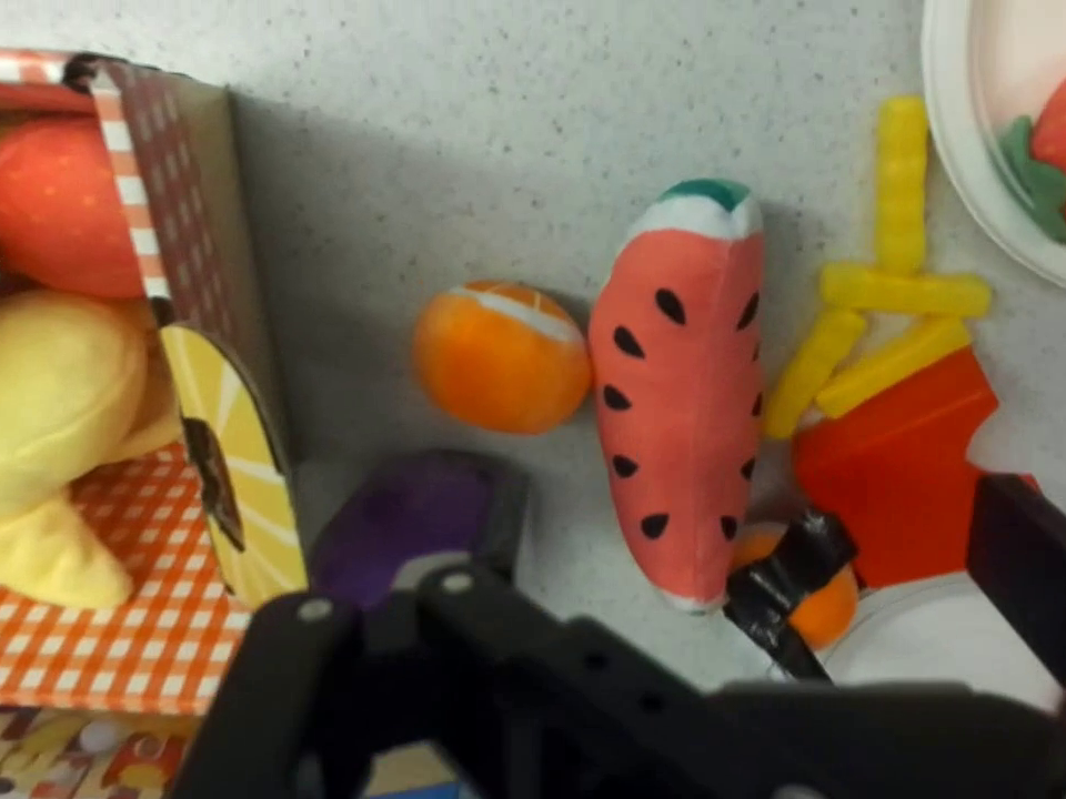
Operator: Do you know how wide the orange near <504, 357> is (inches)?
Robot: 2.1 in
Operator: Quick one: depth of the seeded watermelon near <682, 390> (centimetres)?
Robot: 23.5 cm
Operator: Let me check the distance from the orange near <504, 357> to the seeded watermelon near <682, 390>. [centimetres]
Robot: 5.3 cm
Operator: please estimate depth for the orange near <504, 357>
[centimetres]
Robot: 23.8 cm
